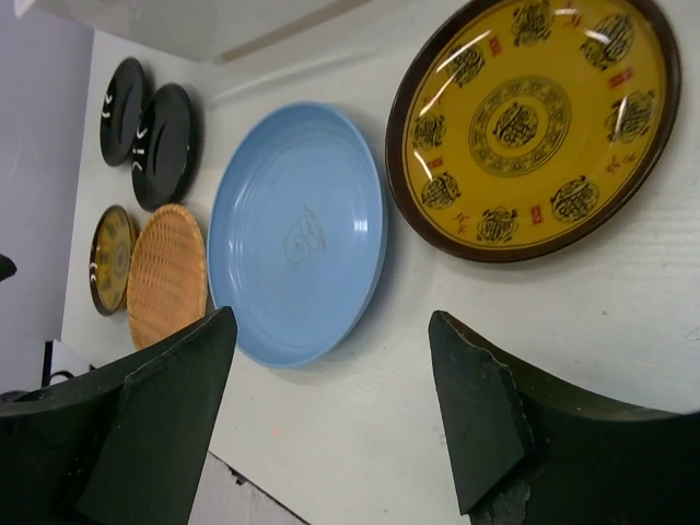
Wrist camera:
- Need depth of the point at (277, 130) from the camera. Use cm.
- ~35.0 centimeters
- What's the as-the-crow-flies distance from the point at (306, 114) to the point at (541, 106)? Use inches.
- ~6.7 inches
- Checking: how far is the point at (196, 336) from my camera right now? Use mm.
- ~111 millimeters
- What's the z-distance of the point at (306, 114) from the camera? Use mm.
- ~325 millimeters
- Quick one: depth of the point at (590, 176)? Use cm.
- ~20.4 centimeters
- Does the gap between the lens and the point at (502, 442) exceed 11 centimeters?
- no
